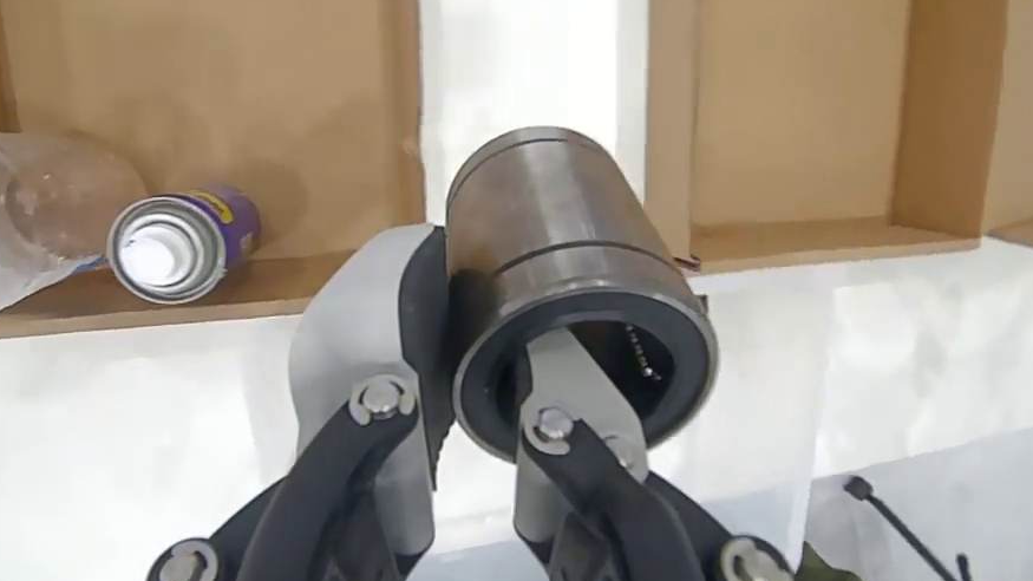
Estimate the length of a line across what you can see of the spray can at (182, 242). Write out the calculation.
Real size ≈ 4.5 cm
Opposite edges: (178, 194), (189, 303)
Size in pixels = √((189 − 178)² + (303 − 194)²) = 110 px
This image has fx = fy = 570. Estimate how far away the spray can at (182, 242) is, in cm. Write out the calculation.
Depth = focal length × real size / size in pixels = 570 × 4.5 / 110 = 23.3 cm
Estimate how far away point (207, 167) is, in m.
0.304
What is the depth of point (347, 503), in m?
0.082
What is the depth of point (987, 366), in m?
0.475
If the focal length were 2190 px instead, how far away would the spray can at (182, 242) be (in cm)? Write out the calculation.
Depth = focal length × real size / size in pixels = 2190 × 4.5 / 110 = 89.6 cm
